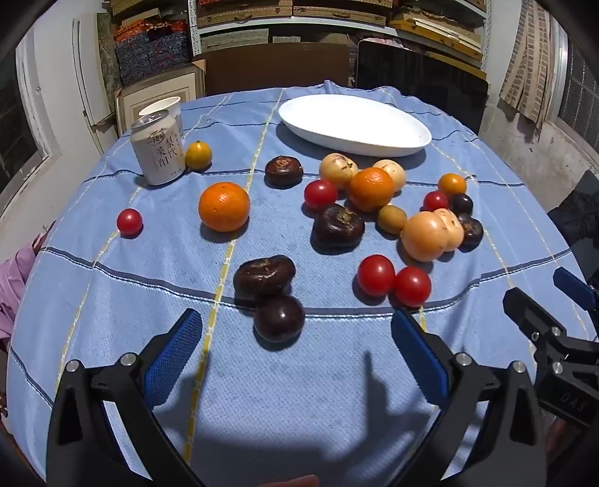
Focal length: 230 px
Could you estimate the x, y, z coordinates of the white paper cup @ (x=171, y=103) relative to the camera? I'd like them in cm, and the axes are x right, y down, z forward. (-20.4, -23.4, 28.4)
